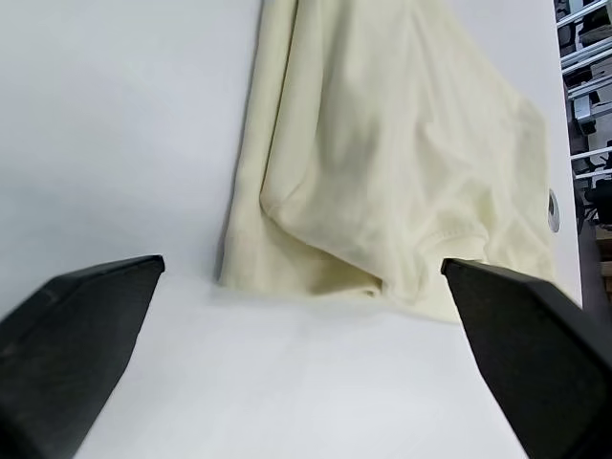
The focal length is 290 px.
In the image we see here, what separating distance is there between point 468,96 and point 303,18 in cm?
16.9

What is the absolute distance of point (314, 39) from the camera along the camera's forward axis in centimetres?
13.7

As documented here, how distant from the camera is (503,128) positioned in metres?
0.280

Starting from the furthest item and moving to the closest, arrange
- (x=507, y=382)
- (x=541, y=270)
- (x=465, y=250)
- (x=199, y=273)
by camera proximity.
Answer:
(x=541, y=270) > (x=465, y=250) > (x=199, y=273) > (x=507, y=382)

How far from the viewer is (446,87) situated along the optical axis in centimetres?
21.3

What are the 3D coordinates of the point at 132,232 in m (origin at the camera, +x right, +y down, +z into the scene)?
(-0.058, -0.004, 0.098)

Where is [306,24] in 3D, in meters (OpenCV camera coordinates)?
(0.000, -0.104, 0.136)

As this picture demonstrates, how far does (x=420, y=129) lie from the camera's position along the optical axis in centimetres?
18.4

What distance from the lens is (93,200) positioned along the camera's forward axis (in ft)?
0.305

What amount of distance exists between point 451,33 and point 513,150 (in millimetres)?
132

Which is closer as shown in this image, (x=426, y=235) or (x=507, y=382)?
(x=507, y=382)

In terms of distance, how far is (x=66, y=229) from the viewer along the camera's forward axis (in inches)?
3.49

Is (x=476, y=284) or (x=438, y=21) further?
(x=438, y=21)

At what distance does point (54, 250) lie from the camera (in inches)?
3.43

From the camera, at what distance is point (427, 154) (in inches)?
7.34

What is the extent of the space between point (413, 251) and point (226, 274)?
0.356 feet

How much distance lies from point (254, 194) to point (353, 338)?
0.085 metres

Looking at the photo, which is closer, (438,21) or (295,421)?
(295,421)

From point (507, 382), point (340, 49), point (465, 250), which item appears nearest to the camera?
point (507, 382)

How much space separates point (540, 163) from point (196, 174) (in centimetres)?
38.3

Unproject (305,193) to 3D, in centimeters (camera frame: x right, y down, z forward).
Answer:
(0.0, -2.3, 12.9)

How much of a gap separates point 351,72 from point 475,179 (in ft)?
0.448

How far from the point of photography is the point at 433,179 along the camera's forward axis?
19.0cm
